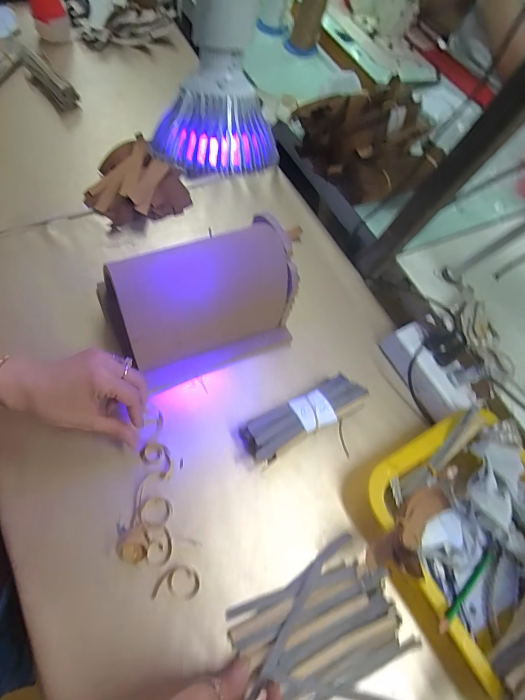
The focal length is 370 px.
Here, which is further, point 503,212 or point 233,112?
point 503,212

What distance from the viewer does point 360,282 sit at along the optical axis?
583 mm

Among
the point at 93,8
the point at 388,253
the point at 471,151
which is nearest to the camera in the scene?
the point at 471,151

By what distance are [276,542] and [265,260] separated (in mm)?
299

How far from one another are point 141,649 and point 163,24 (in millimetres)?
1001

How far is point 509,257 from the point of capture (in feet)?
1.68

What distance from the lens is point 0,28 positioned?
1.921ft

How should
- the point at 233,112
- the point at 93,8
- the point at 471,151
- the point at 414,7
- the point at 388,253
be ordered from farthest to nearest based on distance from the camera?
the point at 414,7 → the point at 93,8 → the point at 388,253 → the point at 471,151 → the point at 233,112

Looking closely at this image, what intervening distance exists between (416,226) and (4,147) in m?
0.66

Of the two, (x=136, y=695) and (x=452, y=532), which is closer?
(x=136, y=695)

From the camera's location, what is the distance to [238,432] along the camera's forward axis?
1.418ft

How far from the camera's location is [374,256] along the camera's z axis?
0.55m

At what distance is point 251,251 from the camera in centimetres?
41.2

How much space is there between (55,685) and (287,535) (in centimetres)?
24.2

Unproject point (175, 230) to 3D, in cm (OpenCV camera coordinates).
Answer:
(-14.0, -18.7, 53.8)

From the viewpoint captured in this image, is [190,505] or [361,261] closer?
[190,505]

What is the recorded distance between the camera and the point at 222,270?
0.41m

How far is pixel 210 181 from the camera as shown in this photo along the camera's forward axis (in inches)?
22.47

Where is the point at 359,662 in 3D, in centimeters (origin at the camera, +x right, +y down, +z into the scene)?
(8.1, 28.6, 38.0)

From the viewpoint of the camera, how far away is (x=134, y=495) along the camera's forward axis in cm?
37.4

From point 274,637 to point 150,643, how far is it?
0.11 m

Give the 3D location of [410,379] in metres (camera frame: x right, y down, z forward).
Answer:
(0.176, 0.032, 0.506)

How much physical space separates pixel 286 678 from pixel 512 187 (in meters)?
0.74
